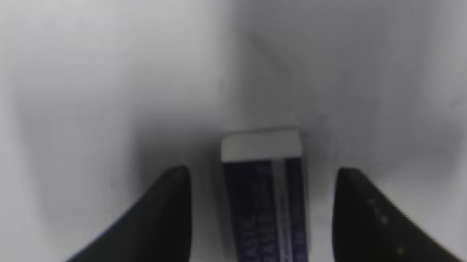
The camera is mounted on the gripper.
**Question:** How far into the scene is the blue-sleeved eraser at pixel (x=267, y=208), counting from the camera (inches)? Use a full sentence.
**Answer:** From the viewpoint of this photo, the blue-sleeved eraser at pixel (x=267, y=208) is 4.6 inches away.

